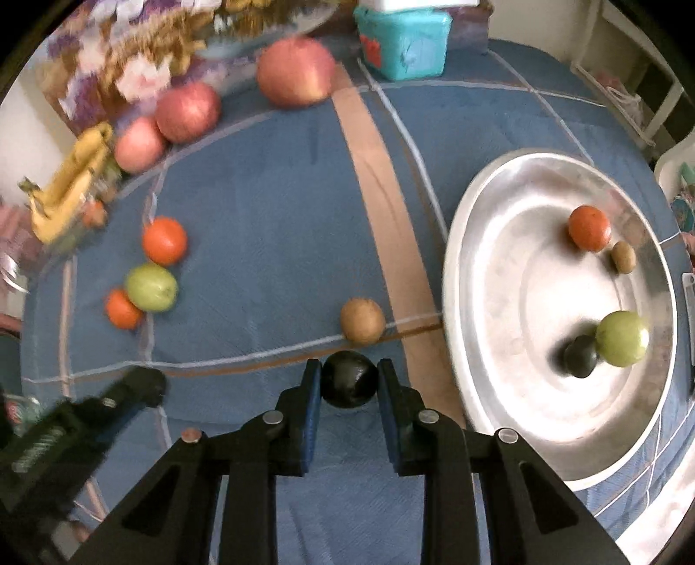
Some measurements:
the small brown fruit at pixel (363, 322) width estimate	2.4 centimeters
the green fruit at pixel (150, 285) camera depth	15.3 centimeters
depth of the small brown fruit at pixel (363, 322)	13.6 centimeters
